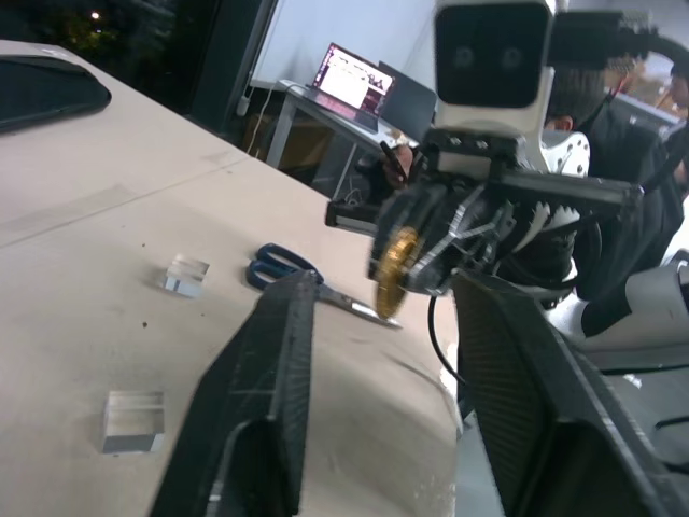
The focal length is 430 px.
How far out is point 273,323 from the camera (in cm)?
7.7

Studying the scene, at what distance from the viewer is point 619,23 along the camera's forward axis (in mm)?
135

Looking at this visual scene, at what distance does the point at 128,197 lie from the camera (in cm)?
43.3

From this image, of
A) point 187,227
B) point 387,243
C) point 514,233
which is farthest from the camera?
point 187,227

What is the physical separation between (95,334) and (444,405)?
0.945 feet

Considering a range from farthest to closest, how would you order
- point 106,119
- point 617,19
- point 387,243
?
point 106,119
point 617,19
point 387,243

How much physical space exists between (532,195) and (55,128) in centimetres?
52.6

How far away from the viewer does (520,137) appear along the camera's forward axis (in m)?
0.168

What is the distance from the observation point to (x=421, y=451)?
1.070 feet

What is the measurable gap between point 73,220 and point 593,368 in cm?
41.0

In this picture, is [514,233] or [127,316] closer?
[514,233]

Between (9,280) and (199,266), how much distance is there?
0.432ft

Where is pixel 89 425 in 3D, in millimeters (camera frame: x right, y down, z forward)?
(-140, 91, 231)

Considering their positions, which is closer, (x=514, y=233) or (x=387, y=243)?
(x=387, y=243)

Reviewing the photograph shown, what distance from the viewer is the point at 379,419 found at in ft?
1.099

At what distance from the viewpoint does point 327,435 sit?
0.298m

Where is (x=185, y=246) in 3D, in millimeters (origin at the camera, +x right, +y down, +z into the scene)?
(-153, -13, 408)

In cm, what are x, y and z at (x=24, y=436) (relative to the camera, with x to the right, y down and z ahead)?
(-16.2, 8.9, 21.2)

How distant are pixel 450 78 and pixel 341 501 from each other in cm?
24.5

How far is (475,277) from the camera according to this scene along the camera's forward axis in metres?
0.113

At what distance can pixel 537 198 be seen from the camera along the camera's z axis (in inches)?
6.16

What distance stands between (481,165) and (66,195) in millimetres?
386

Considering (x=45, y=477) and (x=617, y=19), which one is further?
(x=45, y=477)
